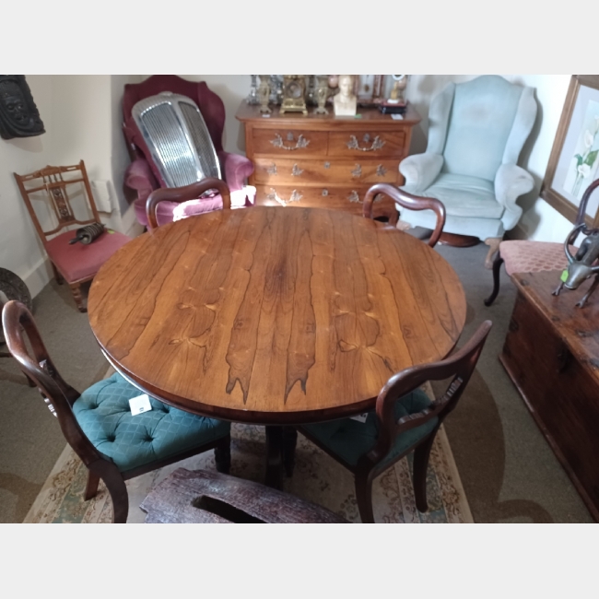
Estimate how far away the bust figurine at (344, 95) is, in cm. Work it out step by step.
Edges: (345, 74), (344, 116)
True size: about 28.9 cm
Size in pixels = sqrt((345 - 344)^2 + (116 - 74)^2) = 42 px
Focal length: about 440 px
Distance from the camera = focal length * true size / size in pixels = 440 * 28.9 / 42 = 302.8 cm
